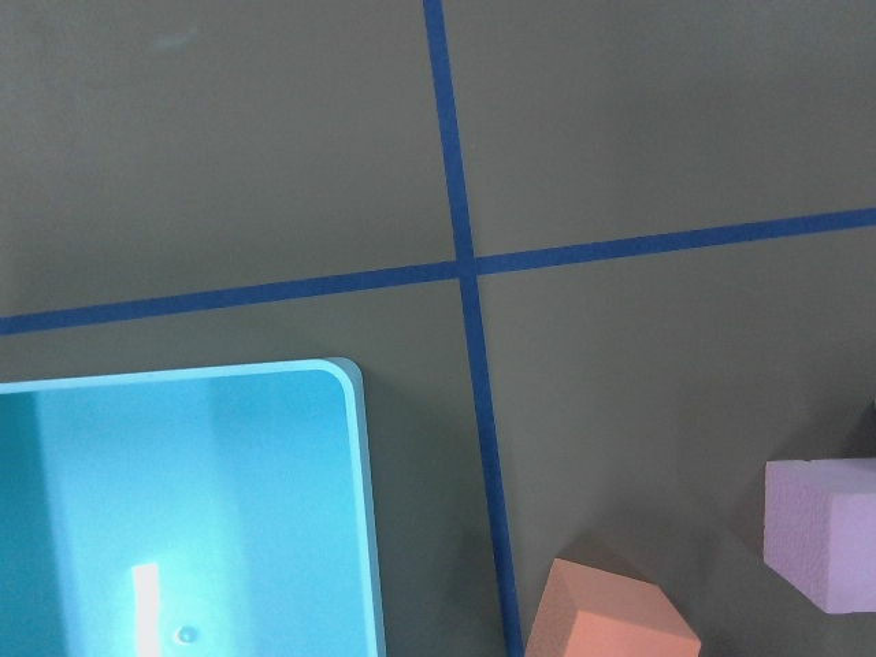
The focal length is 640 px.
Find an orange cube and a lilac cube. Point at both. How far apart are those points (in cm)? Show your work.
Orange cube: pixel (611, 616), depth ≈ 30.6 cm
Lilac cube: pixel (828, 534), depth ≈ 30.3 cm
Offset in the image plane ≈ 11.1 cm
Depth offset = 30.6 − 30.3 = 0.3 cm
Total distance = √(offset in the image plane² + depth offset²) = √(11.1² + 0.3²) = 11.1 cm
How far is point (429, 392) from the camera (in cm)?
35.8
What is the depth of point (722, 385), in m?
0.359
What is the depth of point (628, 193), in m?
0.351
